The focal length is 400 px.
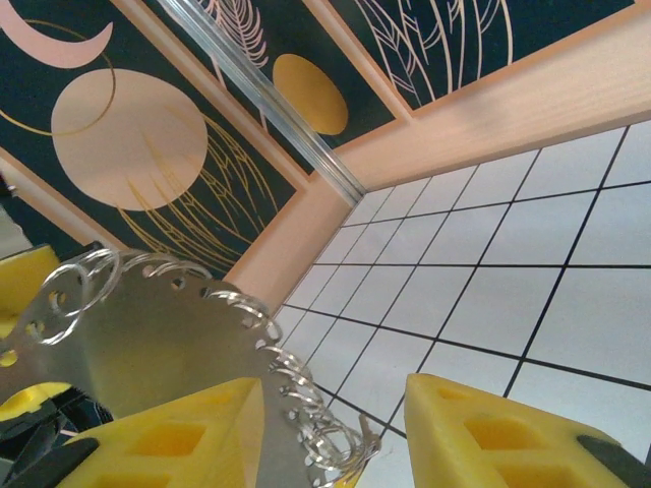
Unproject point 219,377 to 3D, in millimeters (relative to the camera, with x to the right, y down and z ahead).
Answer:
(-35, 43, 132)

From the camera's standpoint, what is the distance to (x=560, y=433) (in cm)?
6.3

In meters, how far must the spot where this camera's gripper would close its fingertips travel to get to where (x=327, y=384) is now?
0.429

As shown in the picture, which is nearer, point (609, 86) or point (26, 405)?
point (26, 405)

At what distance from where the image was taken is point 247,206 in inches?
31.86

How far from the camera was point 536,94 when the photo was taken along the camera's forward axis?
49.6cm

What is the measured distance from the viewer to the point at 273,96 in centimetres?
81.2

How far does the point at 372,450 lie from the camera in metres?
0.374

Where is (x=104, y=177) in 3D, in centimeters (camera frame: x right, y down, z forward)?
(-38.1, -12.2, 68.8)

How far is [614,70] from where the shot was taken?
42.5 cm

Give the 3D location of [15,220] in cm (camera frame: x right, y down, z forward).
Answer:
(-48.6, -4.4, 62.5)

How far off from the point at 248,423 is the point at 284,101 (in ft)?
2.660

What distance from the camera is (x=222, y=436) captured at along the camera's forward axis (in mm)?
65

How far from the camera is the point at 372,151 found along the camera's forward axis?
787 millimetres

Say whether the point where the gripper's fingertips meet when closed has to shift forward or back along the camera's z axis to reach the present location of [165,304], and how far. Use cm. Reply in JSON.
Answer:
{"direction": "forward", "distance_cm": 3.4}

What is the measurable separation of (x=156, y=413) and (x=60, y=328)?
0.063 m

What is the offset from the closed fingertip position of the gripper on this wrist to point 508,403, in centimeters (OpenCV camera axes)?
(3.2, -0.6, -1.9)

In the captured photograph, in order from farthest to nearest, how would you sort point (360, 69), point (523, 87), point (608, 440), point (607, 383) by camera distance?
1. point (360, 69)
2. point (523, 87)
3. point (607, 383)
4. point (608, 440)

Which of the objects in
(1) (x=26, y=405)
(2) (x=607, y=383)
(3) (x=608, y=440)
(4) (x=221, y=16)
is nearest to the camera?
(3) (x=608, y=440)

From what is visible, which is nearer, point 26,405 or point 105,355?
point 105,355

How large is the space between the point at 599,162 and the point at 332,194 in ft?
1.811

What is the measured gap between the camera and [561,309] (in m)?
0.339

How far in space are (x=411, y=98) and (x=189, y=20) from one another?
0.452 m

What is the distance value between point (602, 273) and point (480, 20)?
32.3cm

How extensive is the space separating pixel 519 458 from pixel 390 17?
589 mm

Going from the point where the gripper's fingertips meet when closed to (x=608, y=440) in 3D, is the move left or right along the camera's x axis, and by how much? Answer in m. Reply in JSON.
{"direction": "right", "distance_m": 0.042}

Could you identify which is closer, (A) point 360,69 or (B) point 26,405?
(B) point 26,405
